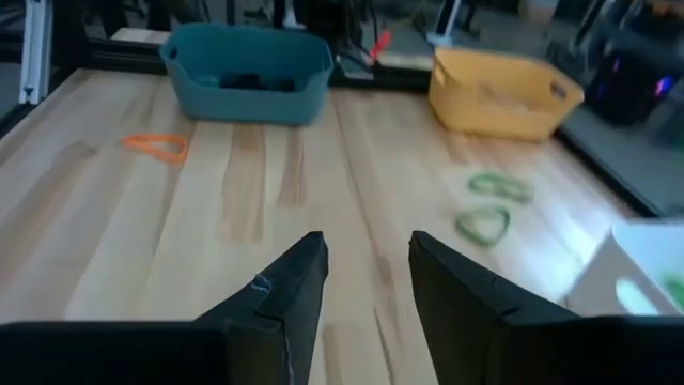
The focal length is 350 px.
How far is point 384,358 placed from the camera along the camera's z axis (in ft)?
0.81

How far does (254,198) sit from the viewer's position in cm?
35.1

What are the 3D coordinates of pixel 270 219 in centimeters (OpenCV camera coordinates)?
(-6.7, 2.9, 33.2)

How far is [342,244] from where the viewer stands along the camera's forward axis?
32.2 centimetres

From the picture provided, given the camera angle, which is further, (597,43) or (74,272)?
(597,43)

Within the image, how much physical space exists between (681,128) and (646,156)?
400 mm

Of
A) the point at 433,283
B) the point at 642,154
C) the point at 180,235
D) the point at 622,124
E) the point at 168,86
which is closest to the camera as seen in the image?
the point at 433,283

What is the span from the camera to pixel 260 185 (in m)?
0.37

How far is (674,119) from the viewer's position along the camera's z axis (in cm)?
251.3

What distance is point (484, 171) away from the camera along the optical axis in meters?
0.45

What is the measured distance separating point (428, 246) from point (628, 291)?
24.7cm

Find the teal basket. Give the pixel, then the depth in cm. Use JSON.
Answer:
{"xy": [251, 70], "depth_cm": 52.4}

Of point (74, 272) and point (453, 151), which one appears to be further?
point (453, 151)

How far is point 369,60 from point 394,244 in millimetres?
380

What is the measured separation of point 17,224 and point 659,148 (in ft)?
11.32

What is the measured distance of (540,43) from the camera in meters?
4.21

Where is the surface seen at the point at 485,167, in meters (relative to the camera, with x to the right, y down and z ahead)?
(0.191, -0.029, 0.457)

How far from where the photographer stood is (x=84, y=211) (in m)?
0.31
